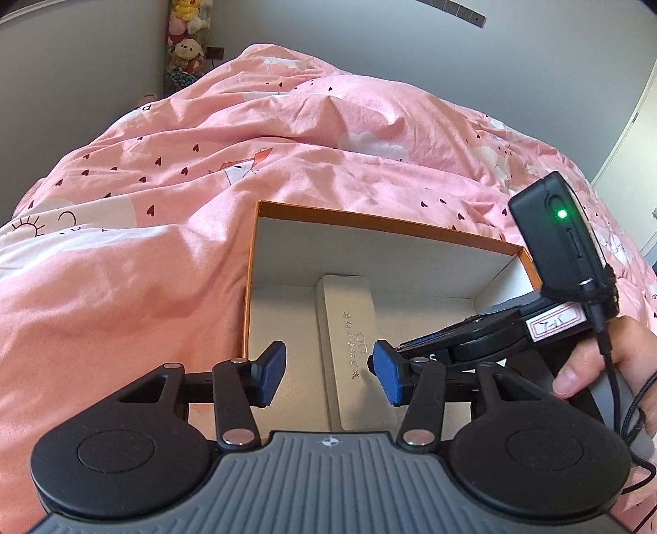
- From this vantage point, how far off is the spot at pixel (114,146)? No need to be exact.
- 347mm
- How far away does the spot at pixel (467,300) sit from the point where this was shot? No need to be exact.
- 384mm
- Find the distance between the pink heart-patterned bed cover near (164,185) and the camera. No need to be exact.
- 357mm
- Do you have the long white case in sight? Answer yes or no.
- yes
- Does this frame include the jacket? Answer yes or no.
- no
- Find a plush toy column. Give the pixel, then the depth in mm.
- (187,45), 1289mm
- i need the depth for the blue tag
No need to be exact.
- no blue tag visible
